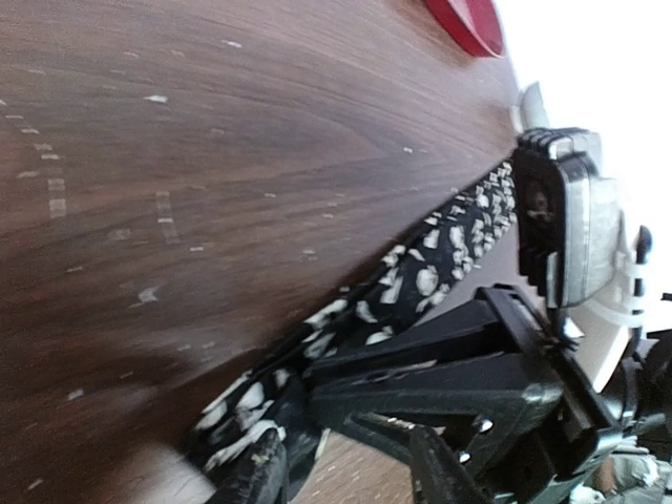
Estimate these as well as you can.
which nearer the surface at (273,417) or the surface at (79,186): the surface at (79,186)
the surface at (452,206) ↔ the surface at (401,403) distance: 0.18 m
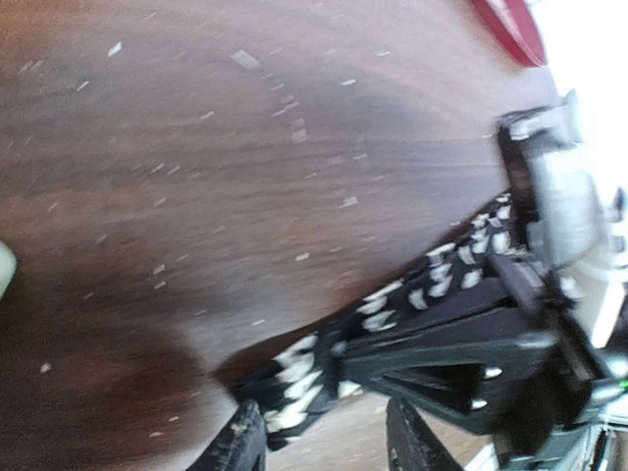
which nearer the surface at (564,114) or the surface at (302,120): the surface at (564,114)
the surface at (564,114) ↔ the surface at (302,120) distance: 0.11 m
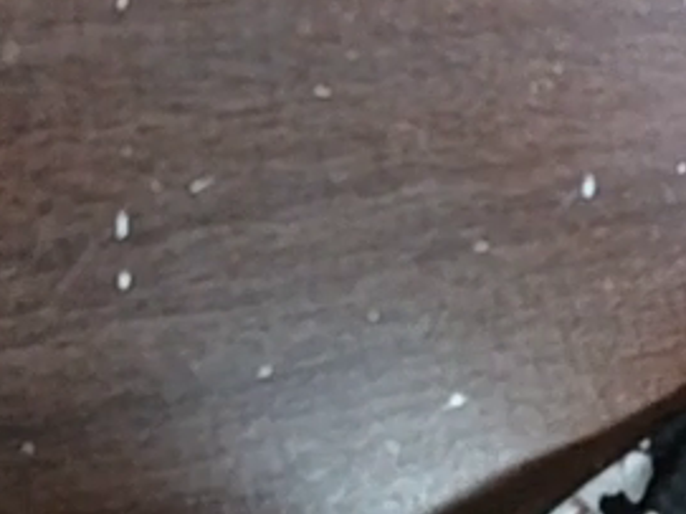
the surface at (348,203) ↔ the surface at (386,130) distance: 0.01 m
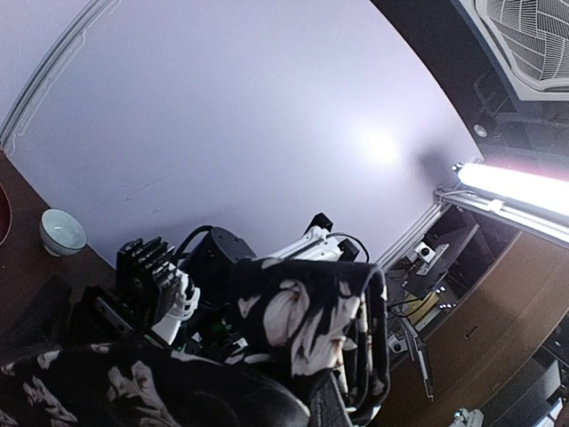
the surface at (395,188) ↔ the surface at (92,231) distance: 0.80 m
